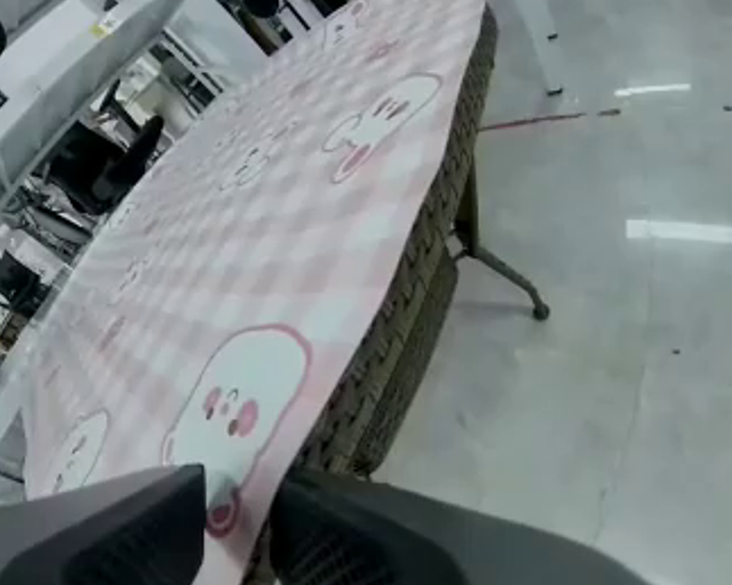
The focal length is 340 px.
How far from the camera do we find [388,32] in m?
0.297

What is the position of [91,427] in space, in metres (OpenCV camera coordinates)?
(-0.162, 0.086, 0.154)

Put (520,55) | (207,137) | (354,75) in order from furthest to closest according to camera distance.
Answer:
1. (520,55)
2. (207,137)
3. (354,75)

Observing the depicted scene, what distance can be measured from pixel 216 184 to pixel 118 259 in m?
0.211

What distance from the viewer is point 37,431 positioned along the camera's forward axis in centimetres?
21.1

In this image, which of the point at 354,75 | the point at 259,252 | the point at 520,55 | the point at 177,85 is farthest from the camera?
the point at 177,85

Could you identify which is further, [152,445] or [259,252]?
[259,252]

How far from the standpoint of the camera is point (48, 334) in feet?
1.359

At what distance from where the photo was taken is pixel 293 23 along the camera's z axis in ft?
3.283

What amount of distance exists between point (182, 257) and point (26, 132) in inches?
33.15

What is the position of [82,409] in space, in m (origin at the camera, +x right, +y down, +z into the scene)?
(-0.193, 0.085, 0.176)

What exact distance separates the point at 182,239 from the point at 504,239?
0.822 metres

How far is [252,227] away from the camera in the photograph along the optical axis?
0.203 m

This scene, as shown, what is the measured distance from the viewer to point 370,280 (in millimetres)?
125

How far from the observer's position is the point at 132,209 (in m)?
0.558

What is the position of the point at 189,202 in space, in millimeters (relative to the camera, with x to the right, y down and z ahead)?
(-191, -104, 339)

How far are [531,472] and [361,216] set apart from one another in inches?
24.96

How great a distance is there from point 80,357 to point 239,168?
0.253 m

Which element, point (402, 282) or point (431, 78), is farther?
point (431, 78)

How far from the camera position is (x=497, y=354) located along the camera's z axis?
2.461ft

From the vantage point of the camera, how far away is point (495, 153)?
110.3 centimetres

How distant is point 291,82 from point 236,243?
313mm

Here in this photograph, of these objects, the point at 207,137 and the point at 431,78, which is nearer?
the point at 431,78
